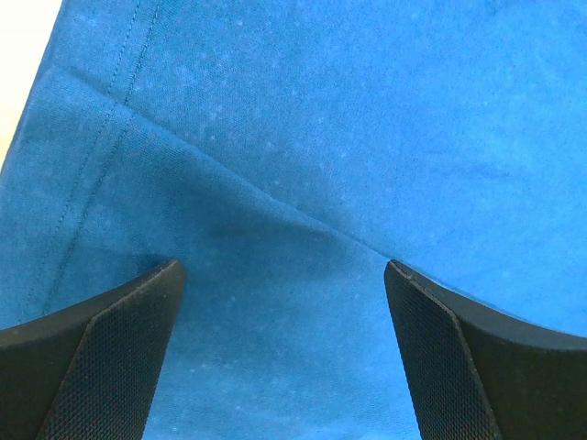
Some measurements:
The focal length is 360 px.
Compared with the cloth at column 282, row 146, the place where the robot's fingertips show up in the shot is lower.
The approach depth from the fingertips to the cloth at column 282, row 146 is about 37 mm.
